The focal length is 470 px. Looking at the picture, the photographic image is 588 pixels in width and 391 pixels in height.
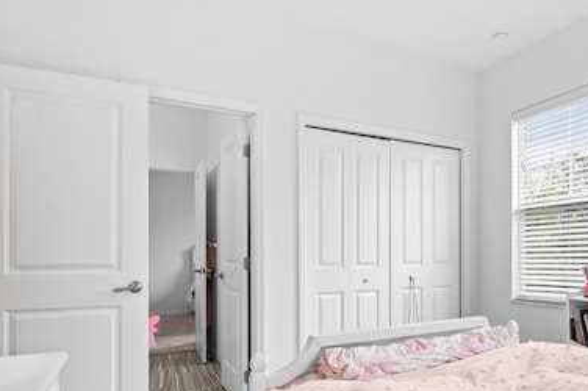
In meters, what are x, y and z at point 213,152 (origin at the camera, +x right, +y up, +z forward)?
(-0.77, 0.41, 4.99)

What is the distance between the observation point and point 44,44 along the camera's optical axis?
300cm

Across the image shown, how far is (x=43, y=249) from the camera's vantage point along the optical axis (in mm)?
2715

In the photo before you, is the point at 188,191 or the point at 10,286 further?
the point at 188,191

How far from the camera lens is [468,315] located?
12.9ft

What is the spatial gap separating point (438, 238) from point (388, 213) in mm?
552

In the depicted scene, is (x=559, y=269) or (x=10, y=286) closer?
(x=10, y=286)

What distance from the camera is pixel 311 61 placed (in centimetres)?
364

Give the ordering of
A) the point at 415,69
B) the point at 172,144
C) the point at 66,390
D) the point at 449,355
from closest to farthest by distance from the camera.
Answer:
the point at 449,355 < the point at 66,390 < the point at 415,69 < the point at 172,144

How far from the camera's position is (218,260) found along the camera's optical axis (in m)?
4.36

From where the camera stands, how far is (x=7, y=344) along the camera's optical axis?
260 cm

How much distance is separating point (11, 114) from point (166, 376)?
256 centimetres

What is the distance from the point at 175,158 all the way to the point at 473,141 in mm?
3845

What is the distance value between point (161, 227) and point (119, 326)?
5.13 metres

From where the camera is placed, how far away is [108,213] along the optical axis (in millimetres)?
2842

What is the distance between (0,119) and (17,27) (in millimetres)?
581

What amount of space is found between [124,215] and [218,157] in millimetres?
1853

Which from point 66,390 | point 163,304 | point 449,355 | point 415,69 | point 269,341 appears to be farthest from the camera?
point 163,304

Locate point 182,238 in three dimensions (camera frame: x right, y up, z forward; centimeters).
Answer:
(-173, -72, 789)

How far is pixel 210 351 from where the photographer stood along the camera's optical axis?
4.93 metres

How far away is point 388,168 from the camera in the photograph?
3818 mm

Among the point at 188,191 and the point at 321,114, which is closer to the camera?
the point at 321,114

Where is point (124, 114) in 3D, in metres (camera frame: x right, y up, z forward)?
(-0.94, 0.44, 2.94)
